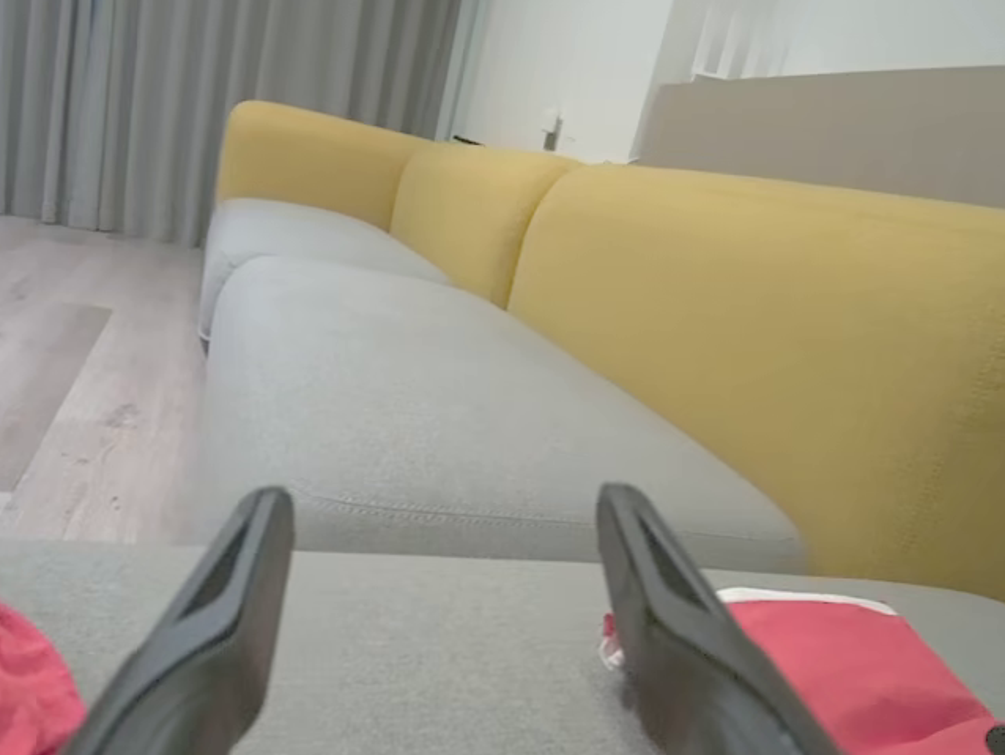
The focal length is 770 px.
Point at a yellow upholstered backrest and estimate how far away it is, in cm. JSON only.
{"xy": [919, 357], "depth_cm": 73.2}
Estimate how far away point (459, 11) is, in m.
3.357
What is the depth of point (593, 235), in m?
1.386
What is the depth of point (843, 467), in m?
0.792
